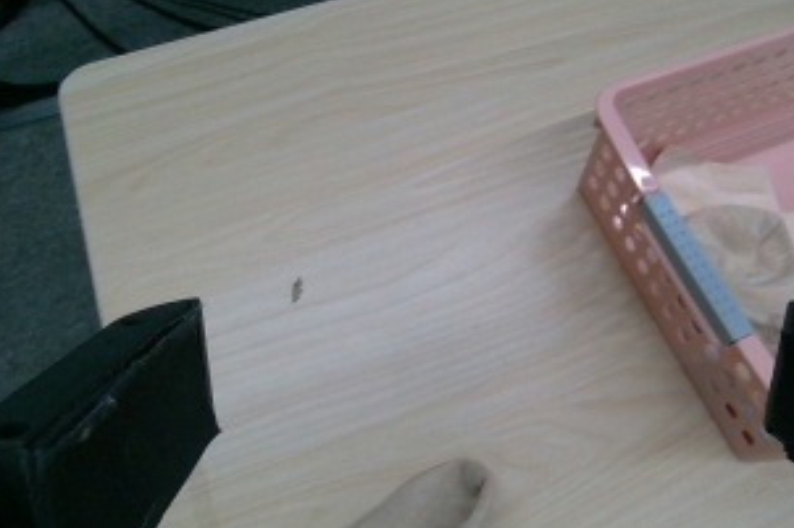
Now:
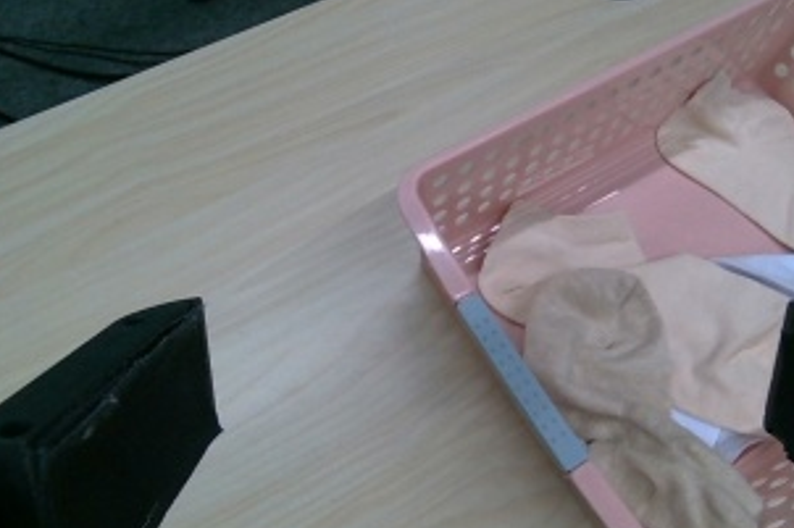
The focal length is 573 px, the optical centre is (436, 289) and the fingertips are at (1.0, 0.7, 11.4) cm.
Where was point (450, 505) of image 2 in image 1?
[591, 390]
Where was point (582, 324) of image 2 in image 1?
[723, 254]
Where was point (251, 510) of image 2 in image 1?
[416, 367]
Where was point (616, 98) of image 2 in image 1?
[780, 60]
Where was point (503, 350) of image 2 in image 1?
[683, 237]
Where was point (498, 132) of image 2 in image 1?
[678, 69]
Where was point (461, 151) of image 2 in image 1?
[648, 78]
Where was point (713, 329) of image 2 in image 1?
out of view
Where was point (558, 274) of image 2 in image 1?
[708, 208]
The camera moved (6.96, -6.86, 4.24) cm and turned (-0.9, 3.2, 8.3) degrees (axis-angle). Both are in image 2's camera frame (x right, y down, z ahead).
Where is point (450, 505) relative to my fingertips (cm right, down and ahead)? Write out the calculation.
Match in image 1: (591, 390)
Lens distortion: small
With the camera's turn undone = (591, 390) rotated by (0.9, -3.2, -8.3) degrees = (569, 359)
Parallax in y = 359 − 505 = -146 px
Pixels from centre = 359 − 289 = 70 px
Depth = (focal length × move down − pixels from centre × move ahead) / parallax = (573 × (-6.86) − 70 × 4.24) / (-146) = (-3930.78 − 296.8) / (-146) = -4227.58 / (-146) = 29.0 cm
Right of the camera = (x − centre x) × depth / focal length = (450 − 436) × 29.0 / 573 = 0.7 cm
Down from the camera = (y − centre y) × depth / focal length = (505 − 289) × 29.0 / 573 = 10.9 cm
Offset = (right, down, depth) − fingertips = (0.7, 10.9, 29.0) − (1.0, 0.7, 11.4) = (-0.3, 10.2, 17.6) cm
Is that point where the fingertips would close? no
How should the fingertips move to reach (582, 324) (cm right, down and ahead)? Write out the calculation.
Match in image 1: (723, 254)
Lens distortion: small
With the camera's turn undone = (723, 254) rotated by (0.9, -3.2, -8.3) degrees = (676, 208)
Parallax in y = 208 − 324 = -116 px
Pixels from centre = 208 − 289 = -81 px
Depth = (focal length × move down − pixels from centre × move ahead) / parallax = (573 × (-6.86) − (-81) × 4.24) / (-116) = (-3930.78 − (-343.44)) / (-116) = -3587.34 / (-116) = 30.9 cm
Right of the camera = (x − centre x) × depth / focal length = (582 − 436) × 30.9 / 573 = 7.9 cm
Down from the camera = (y − centre y) × depth / focal length = (324 − 289) × 30.9 / 573 = 1.9 cm
Offset = (right, down, depth) − fingertips = (7.9, 1.9, 30.9) − (1.0, 0.7, 11.4) = (6.9, 1.2, 19.5) cm
Is that point where the fingertips would close? no
